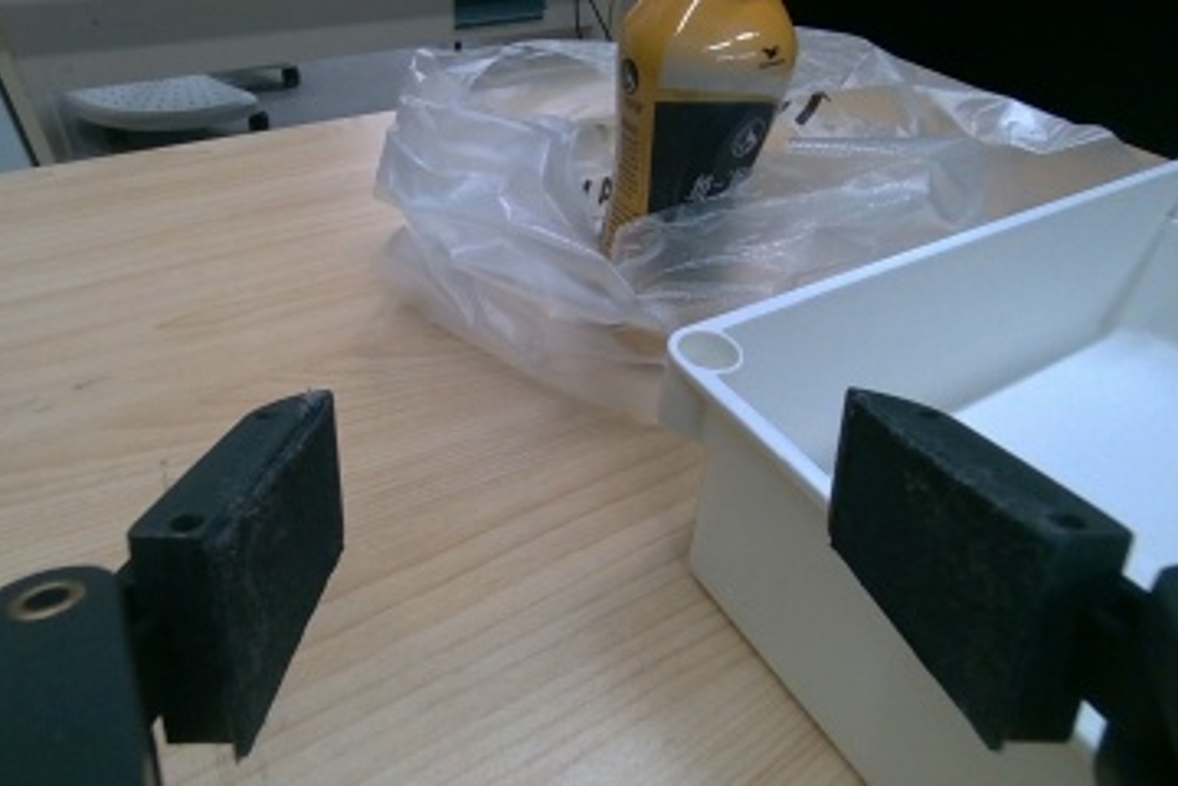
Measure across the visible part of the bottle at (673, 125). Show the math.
Real span ~ 4.7 cm
Edge pixels: (619, 121), (762, 134)
Span in the image = sqrt((762 - 619)**2 + (134 - 121)**2) = 144 px
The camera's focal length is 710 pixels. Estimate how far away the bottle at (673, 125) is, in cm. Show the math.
Depth = focal length * real span / span in the image = 710 * 4.7 / 144 = 23.2 cm
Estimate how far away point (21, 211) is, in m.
0.365
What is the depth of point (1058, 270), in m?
0.271
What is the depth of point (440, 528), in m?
0.233
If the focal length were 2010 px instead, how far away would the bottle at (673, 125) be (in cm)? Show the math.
Depth = focal length * real span / span in the image = 2010 * 4.7 / 144 = 65.6 cm
